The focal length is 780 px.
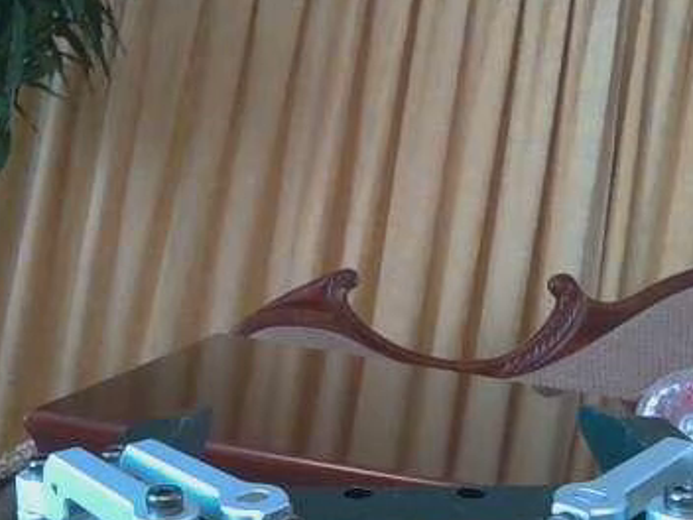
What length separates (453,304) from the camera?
8.248 feet

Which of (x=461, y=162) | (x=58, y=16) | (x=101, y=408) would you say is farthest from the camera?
(x=461, y=162)

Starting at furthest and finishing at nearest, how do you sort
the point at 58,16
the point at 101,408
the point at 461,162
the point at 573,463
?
the point at 461,162
the point at 58,16
the point at 573,463
the point at 101,408

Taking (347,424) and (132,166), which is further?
(132,166)

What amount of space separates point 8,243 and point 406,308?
1303 millimetres

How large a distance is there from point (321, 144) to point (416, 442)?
6.997 feet

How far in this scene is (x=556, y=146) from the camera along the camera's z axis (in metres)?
2.489

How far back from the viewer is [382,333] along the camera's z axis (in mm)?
2503

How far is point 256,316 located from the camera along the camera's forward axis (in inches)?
77.16

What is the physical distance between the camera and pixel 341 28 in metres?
2.536

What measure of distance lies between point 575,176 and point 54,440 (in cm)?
230.0

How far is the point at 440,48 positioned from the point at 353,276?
37.11 inches

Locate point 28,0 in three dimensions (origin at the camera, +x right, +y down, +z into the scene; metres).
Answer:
(-0.749, -0.610, 1.811)

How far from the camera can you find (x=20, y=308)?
2.497 metres

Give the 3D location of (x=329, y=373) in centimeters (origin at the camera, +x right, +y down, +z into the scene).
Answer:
(-1.4, 9.4, 64.6)

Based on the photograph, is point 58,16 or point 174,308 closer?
point 58,16

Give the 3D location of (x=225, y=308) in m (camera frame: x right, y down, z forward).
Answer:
(-0.394, 0.156, 2.538)

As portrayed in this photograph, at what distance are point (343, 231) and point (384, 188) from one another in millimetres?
196

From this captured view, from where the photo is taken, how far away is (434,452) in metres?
0.442

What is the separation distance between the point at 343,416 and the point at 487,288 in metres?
2.055

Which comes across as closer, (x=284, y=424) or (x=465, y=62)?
(x=284, y=424)

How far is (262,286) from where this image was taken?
2.528 meters

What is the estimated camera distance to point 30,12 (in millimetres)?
1817
